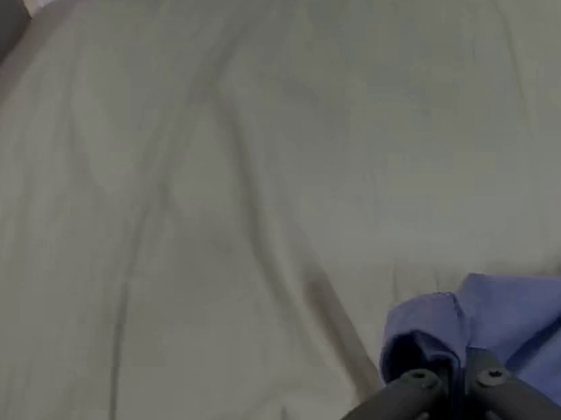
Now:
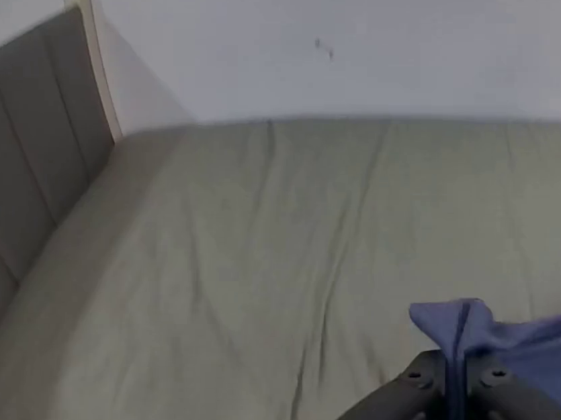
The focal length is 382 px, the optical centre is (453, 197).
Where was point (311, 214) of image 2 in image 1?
[215, 0]
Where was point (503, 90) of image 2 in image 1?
out of view
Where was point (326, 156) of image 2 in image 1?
out of view
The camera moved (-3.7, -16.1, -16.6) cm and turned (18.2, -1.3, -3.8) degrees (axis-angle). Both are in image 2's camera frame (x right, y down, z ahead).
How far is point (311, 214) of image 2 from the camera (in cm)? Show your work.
Match in image 1: (215, 0)
Lens distortion: too large to triangulate
Depth by eye ≈ 60.6 cm
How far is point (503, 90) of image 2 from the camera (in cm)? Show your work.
Match in image 1: out of view, so can't triangulate
Depth by eye ≈ 95.2 cm
